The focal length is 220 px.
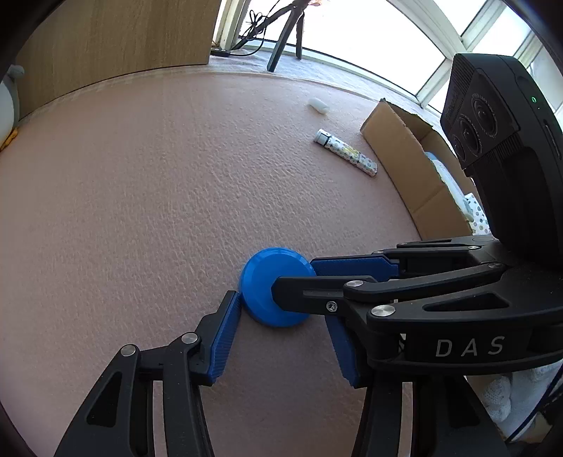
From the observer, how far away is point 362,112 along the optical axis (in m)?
0.332

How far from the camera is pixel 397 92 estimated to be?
0.628m

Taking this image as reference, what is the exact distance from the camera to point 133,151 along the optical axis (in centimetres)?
14.7

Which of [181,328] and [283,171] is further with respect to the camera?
[283,171]

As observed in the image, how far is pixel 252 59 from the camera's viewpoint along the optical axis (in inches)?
12.49

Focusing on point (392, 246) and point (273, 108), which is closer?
point (392, 246)

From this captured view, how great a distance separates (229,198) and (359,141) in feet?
0.688

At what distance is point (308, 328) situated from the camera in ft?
0.436

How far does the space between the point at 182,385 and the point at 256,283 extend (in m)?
0.075

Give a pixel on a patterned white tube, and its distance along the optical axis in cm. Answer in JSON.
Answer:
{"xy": [346, 156], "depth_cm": 22.5}

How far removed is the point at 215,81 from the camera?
0.235m

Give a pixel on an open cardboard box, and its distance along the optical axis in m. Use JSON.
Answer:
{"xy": [404, 158], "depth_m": 0.218}

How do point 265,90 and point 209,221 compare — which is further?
point 265,90

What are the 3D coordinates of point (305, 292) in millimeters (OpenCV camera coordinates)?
(11, 25, 99)

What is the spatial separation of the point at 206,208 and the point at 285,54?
20.17 inches

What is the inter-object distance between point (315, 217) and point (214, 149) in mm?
108

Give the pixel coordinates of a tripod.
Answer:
(282, 39)

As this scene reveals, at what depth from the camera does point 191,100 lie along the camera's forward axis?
200mm

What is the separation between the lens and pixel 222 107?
20.8cm

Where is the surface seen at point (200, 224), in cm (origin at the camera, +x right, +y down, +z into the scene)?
(-5.7, -1.0, 14.0)

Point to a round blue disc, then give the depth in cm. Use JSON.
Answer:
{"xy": [262, 281], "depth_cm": 12.2}
